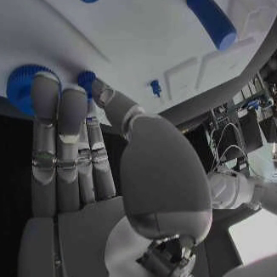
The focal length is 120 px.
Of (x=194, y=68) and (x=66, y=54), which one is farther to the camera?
(x=194, y=68)

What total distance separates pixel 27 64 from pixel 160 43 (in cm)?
12.9

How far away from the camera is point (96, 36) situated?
0.239ft

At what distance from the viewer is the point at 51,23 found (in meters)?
0.047

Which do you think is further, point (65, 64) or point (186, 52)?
point (186, 52)

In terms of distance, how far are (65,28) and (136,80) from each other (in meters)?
0.107

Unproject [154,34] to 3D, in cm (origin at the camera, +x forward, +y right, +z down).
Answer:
(8.9, 1.8, -7.5)

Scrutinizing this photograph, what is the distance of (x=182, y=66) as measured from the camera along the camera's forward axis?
0.147 metres

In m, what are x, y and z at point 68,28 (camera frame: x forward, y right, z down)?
(0.057, -0.048, -0.065)

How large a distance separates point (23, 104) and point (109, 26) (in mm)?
101

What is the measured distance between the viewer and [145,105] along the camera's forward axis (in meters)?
0.246

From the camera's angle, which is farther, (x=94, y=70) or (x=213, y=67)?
(x=213, y=67)

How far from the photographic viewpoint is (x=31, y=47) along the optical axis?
0.051m

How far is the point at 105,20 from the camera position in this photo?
6.4 cm

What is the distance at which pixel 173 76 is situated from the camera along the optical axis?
0.158 metres

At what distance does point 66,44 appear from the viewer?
0.068 meters
